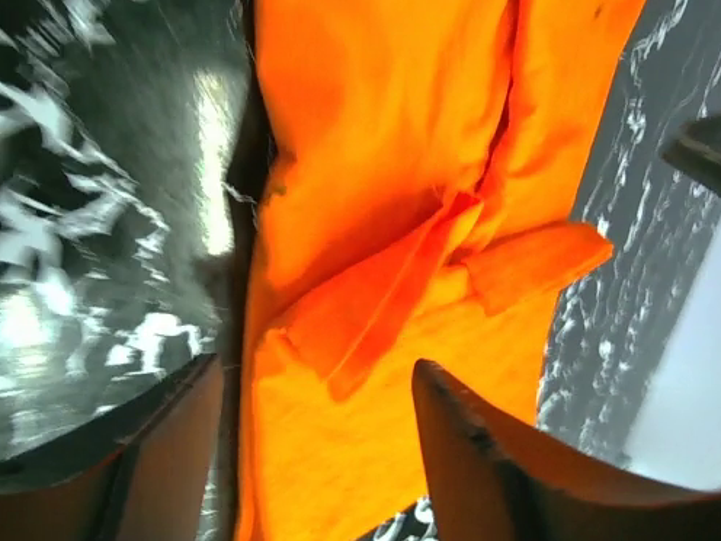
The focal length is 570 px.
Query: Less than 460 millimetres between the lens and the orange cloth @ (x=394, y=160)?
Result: yes
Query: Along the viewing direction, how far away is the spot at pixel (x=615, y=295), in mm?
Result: around 456 millimetres
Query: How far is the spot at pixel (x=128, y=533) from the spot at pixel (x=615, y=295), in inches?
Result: around 17.6 inches
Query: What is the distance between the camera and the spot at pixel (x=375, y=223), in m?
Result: around 0.209 metres
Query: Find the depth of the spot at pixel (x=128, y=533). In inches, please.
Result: around 3.0 inches
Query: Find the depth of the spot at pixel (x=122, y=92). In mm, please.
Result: around 145 millimetres
